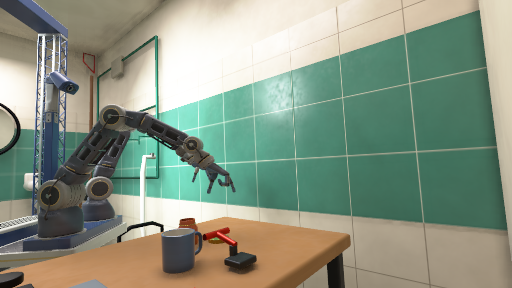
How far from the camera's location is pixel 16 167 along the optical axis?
9.567 ft

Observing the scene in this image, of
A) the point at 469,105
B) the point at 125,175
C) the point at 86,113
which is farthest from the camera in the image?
the point at 86,113

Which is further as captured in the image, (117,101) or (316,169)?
(117,101)

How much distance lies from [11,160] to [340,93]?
11.949ft

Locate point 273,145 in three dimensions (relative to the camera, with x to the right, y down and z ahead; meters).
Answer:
(0.109, 0.009, 1.570)

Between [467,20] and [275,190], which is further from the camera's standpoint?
[275,190]

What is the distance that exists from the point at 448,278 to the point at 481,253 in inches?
6.25

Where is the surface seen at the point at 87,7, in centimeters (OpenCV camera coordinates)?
(-171.5, -138.9, 255.9)

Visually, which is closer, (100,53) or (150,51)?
(150,51)

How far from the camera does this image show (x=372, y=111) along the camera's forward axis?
1201 mm

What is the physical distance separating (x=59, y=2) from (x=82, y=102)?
1.39 metres

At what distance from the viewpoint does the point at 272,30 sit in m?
1.62

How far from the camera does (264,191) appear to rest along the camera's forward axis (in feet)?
5.25

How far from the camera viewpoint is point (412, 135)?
3.582 feet

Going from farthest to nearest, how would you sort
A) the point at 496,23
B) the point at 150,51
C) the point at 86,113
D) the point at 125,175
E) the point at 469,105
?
1. the point at 86,113
2. the point at 125,175
3. the point at 150,51
4. the point at 469,105
5. the point at 496,23

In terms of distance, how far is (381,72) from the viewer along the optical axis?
46.55 inches

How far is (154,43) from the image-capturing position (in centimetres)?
260.9

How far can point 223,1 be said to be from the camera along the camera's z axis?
193.5 cm

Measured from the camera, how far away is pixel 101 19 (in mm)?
2769

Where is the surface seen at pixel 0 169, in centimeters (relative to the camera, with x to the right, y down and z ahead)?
(-286.1, 28.6, 281.5)

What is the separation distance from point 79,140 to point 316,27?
344.5 centimetres

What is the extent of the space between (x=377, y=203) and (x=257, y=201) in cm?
73.1

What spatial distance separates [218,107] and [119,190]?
192.8 cm
